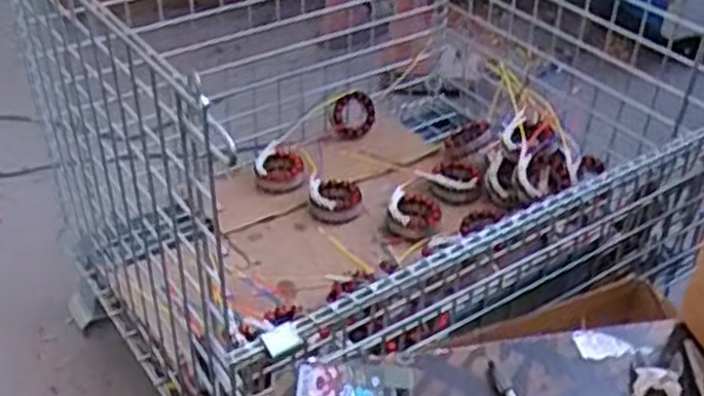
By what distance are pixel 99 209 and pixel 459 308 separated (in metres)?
0.55

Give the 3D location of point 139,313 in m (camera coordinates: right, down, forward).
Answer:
(-0.294, 0.159, 1.135)

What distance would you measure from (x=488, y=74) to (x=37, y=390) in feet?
3.35

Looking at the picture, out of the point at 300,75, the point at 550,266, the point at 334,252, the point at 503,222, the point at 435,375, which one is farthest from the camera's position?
the point at 300,75

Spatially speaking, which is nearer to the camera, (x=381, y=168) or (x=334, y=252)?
(x=334, y=252)

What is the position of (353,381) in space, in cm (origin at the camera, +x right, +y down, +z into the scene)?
(0.1, 10.5, 47.3)

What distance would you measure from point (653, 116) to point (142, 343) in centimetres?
80.0

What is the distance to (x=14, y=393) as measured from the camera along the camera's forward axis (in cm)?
119.1

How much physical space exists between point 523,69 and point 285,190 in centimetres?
45.0

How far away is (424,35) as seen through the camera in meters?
1.58

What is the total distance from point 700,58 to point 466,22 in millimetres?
543

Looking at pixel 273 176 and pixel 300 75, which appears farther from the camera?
pixel 300 75

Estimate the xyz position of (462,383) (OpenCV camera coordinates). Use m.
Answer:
(0.066, 0.110, 0.493)

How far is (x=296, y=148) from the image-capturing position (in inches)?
59.37

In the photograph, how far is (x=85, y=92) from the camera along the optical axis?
1.05 meters

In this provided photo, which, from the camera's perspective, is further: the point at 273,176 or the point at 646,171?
the point at 273,176

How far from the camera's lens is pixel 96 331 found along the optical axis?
4.158 feet

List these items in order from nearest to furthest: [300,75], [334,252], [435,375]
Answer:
[435,375], [334,252], [300,75]

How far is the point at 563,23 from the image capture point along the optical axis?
131.8 centimetres

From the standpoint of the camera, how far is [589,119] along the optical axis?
1318 millimetres

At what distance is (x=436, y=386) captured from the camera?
491 mm

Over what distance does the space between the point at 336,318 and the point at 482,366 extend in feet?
1.08

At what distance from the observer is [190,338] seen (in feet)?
3.07
